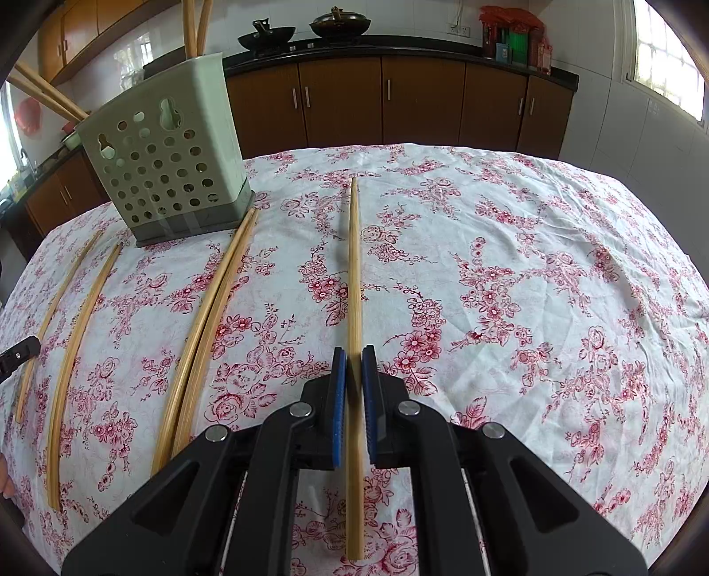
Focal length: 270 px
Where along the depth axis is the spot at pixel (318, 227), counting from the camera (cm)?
19.9
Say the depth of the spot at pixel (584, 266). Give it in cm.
16.2
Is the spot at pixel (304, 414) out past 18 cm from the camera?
No.
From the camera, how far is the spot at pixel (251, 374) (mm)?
126
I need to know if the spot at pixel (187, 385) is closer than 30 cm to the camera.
Yes.
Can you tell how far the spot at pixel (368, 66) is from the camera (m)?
0.919
